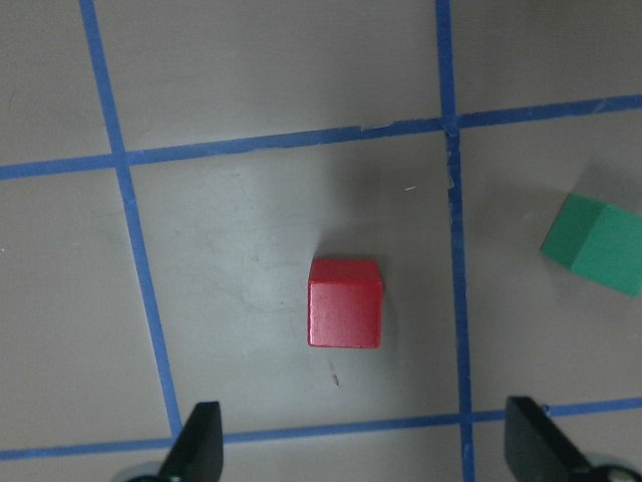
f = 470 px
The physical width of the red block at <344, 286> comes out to 5 cm.
